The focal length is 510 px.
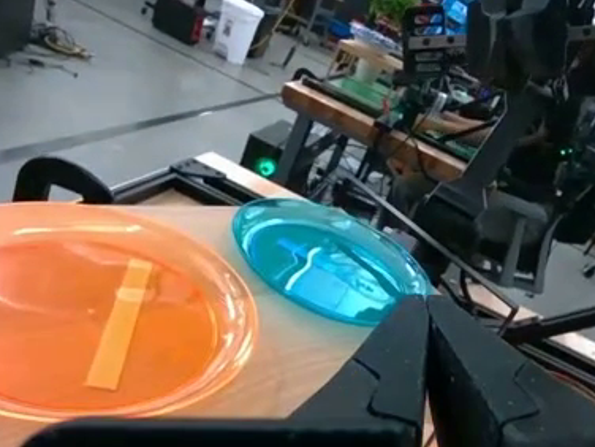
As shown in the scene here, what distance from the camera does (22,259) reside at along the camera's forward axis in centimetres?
28.5

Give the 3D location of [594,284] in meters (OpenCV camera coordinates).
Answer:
(2.197, 0.455, 3.497)

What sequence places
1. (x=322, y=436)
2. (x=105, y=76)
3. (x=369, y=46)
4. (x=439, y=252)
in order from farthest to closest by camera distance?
(x=105, y=76) → (x=369, y=46) → (x=439, y=252) → (x=322, y=436)

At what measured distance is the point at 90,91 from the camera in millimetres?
3317

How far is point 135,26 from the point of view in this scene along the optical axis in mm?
5111

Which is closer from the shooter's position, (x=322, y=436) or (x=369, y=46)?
(x=322, y=436)

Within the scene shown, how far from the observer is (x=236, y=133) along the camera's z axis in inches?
141.25

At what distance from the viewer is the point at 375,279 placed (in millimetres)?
389

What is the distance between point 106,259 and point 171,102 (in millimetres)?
3551

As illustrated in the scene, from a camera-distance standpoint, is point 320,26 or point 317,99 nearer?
point 317,99

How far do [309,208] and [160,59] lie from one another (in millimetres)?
4401

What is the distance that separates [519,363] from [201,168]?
74.0 centimetres

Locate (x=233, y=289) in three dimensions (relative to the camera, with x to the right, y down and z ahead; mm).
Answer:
(-38, 40, 321)

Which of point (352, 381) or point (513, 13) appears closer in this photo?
point (352, 381)

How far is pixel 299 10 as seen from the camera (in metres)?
5.34

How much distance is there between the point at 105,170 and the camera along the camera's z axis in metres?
2.53

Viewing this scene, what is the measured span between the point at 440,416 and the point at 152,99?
3710 mm

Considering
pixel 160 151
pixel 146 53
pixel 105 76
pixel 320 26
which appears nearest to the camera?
pixel 160 151

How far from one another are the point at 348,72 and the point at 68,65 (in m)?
2.30

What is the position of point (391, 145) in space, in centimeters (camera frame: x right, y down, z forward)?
(30.0, -24.9, 160.6)

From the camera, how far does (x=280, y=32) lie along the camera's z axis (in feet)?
17.95

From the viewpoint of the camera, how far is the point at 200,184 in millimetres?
744

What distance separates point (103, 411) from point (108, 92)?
3468mm
